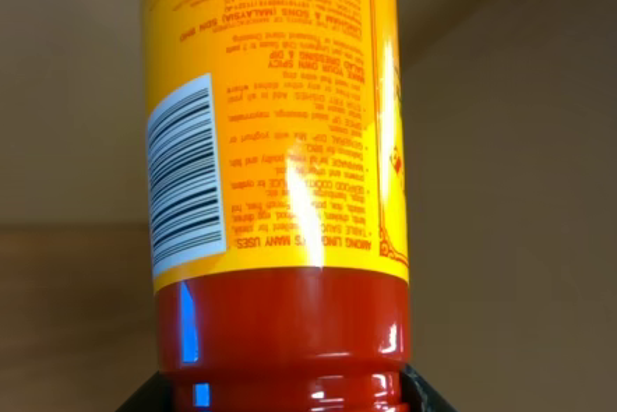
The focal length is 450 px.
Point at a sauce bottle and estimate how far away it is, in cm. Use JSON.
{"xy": [275, 164], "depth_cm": 7.1}
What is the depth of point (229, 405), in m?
0.068
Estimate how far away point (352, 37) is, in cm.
7.7
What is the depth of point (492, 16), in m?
0.660
